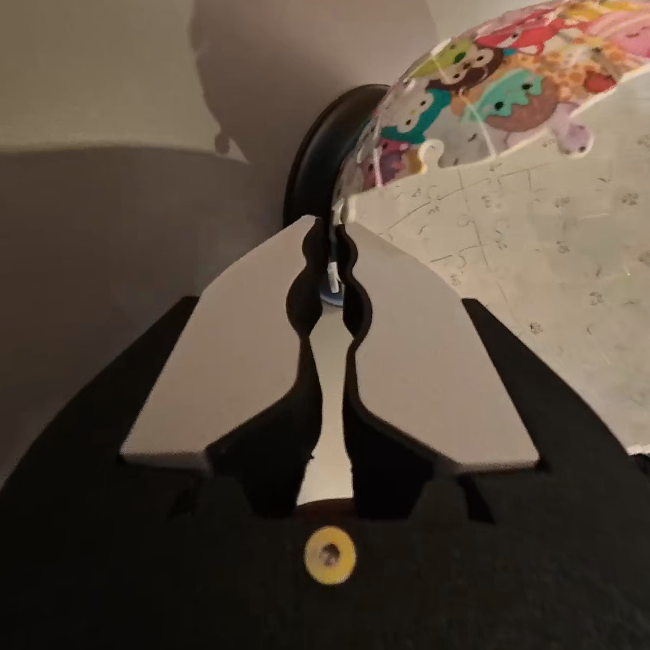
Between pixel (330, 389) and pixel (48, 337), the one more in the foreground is pixel (48, 337).
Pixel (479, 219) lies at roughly 11.6 cm from the camera.
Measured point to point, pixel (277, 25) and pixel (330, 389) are 14.7 cm apart.
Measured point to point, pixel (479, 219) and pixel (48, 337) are 11.7 cm apart.
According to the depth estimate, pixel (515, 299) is 16.5 cm from the camera.
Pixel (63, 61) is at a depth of 8.6 cm.
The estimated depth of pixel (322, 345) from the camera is 18.5 cm.
